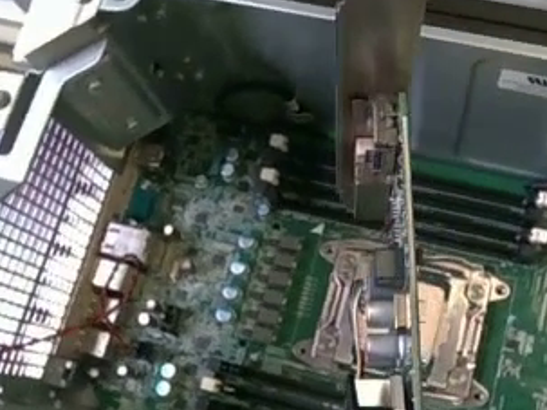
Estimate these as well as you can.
The depth of the gpu at (383, 311) is 13.4cm.
The camera sees the point at (73, 387) at a depth of 37.9cm.
The gpu at (383, 311) lies at a distance from the motherboard at (237, 311) of about 26.0cm.
As the crow flies, the point at (76, 407) to the point at (73, 387) is 1.1cm.
